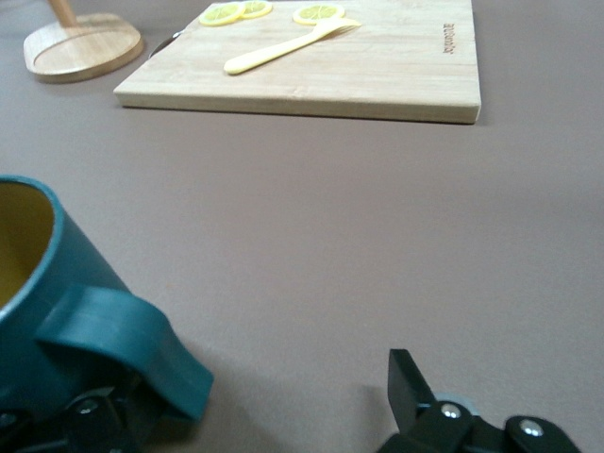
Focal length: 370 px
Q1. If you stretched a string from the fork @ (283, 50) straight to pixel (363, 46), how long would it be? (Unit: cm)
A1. 8 cm

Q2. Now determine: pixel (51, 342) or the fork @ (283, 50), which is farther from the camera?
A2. The fork @ (283, 50)

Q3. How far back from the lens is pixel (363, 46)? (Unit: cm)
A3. 35 cm

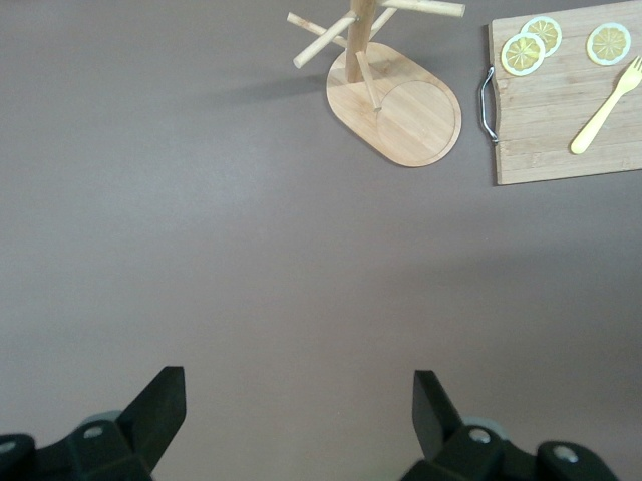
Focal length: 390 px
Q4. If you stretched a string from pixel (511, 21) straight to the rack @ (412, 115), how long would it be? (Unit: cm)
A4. 19 cm

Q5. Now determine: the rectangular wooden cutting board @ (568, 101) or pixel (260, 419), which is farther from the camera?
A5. Pixel (260, 419)

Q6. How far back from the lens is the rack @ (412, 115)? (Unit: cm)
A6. 59 cm

